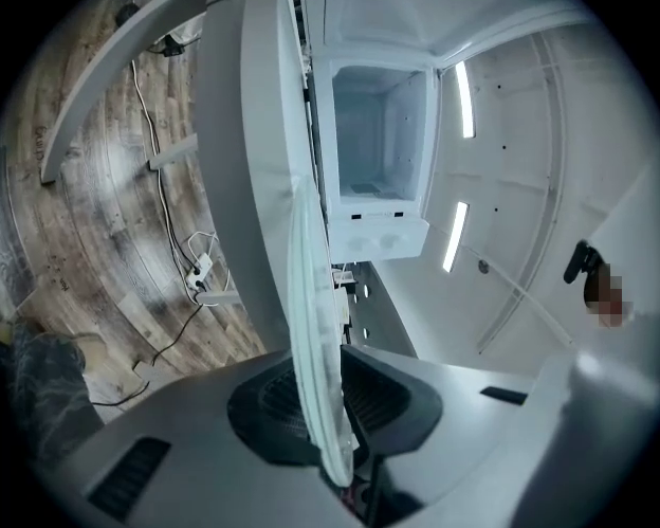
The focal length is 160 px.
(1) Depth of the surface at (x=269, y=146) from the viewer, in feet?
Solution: I'd estimate 0.2 ft.
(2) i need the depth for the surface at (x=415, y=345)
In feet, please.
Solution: The surface at (x=415, y=345) sits about 8.1 ft away.
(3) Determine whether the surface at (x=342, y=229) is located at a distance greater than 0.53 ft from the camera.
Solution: Yes.
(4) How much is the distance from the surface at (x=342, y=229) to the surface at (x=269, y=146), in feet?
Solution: It comes to 0.9 ft.
